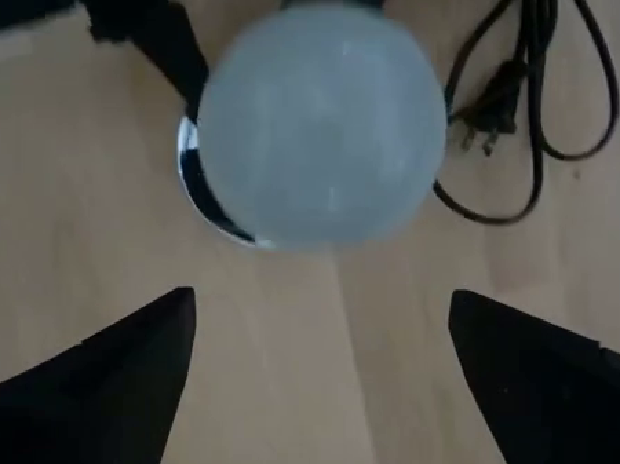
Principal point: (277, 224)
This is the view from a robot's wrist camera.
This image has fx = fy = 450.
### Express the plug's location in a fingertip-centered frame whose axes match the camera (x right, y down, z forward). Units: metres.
[0.103, -0.076, 0.133]

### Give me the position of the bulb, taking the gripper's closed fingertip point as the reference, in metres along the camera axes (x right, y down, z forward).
[0.000, -0.046, 0.005]

